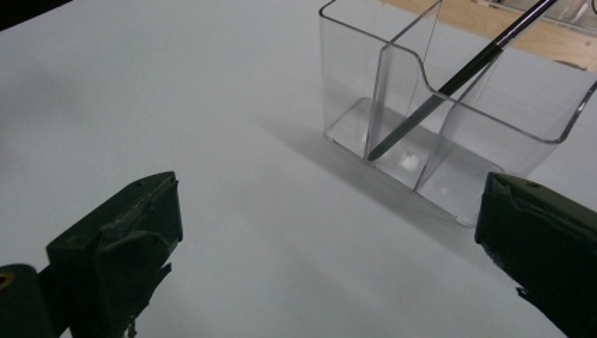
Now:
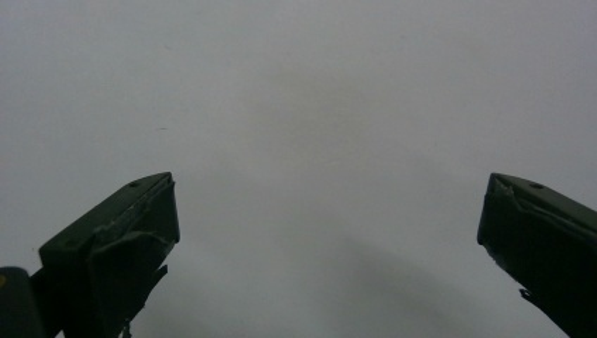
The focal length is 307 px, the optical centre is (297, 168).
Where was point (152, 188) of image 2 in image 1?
on the gripper
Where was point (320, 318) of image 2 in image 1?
out of view
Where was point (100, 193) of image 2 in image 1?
out of view
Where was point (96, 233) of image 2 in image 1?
on the gripper
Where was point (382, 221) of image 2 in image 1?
out of view
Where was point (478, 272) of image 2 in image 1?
out of view
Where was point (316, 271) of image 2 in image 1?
out of view
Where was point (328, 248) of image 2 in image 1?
out of view
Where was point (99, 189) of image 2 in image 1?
out of view
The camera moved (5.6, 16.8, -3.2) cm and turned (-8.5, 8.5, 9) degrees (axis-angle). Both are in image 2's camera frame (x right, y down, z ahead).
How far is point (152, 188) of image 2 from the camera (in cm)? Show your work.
Match in image 1: it moves with the camera, so can't triangulate
Depth ≈ 7.8 cm
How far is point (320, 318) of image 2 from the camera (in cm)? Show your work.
Match in image 1: out of view, so can't triangulate
Depth ≈ 13.1 cm
